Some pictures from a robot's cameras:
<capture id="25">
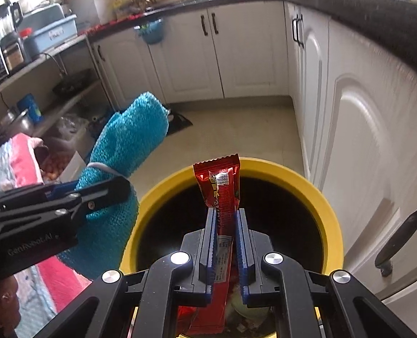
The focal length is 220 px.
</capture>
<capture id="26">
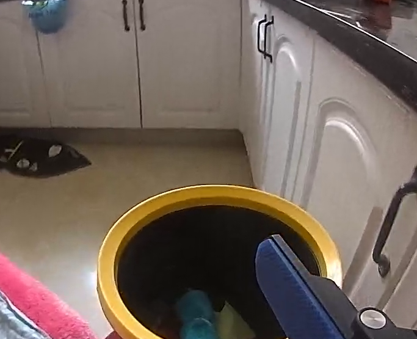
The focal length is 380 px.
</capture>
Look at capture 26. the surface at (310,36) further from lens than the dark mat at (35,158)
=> nope
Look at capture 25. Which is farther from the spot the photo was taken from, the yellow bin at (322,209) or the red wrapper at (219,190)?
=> It's the yellow bin.
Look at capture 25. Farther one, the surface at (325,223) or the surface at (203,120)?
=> That's the surface at (203,120).
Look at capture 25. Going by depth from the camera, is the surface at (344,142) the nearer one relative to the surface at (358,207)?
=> nope
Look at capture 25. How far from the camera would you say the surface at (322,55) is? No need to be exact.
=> Roughly 39 centimeters.
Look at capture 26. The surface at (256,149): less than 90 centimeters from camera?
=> nope
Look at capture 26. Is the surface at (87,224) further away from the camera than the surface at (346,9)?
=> yep
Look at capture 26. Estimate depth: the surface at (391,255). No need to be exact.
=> It's about 35 centimeters away.
